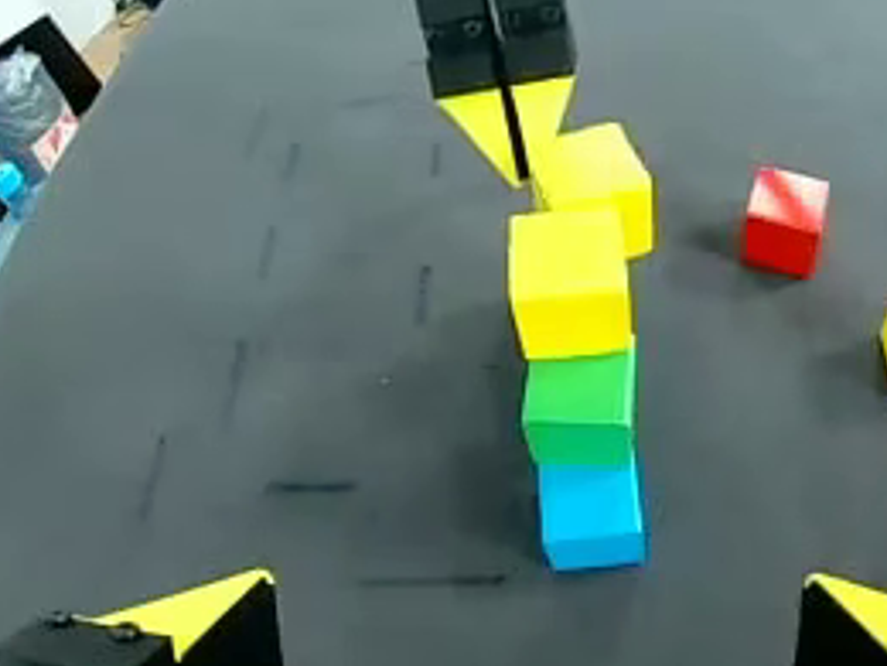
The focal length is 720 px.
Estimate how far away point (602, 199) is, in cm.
19.8
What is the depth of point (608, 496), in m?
0.206
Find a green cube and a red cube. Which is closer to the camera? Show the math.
Green cube: pixel (581, 401), depth ≈ 19.5 cm
Red cube: pixel (786, 213), depth ≈ 26.2 cm
Depths: 19.5 < 26.2
Answer: green cube
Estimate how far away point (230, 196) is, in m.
0.366
